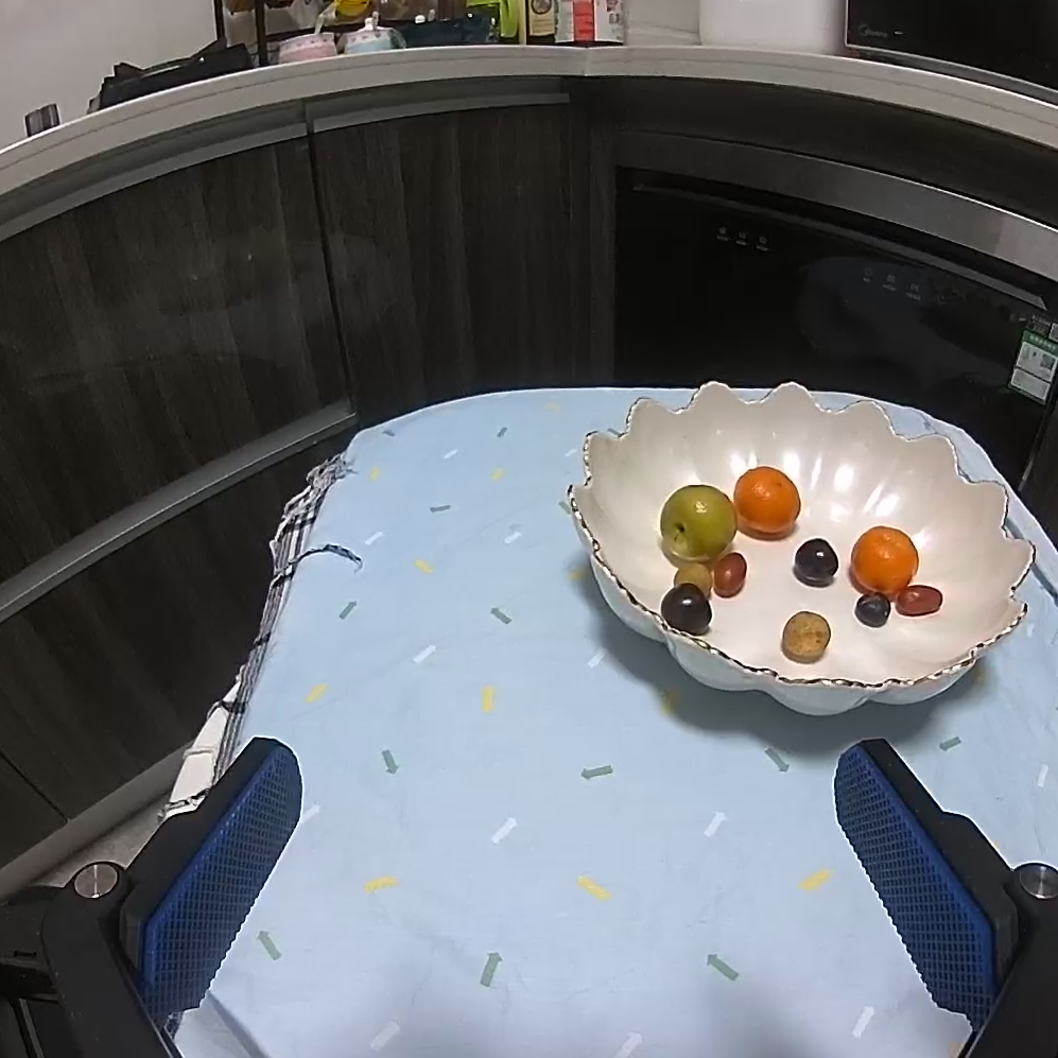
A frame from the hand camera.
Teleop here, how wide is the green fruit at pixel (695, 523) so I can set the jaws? About 4.7 centimetres.
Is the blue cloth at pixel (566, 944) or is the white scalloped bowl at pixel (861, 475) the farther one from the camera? The white scalloped bowl sits farther back.
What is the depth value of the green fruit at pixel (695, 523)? The camera is 38.1 centimetres from the green fruit at pixel (695, 523).
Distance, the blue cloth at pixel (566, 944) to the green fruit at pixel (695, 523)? Straight line: 24.5 centimetres.
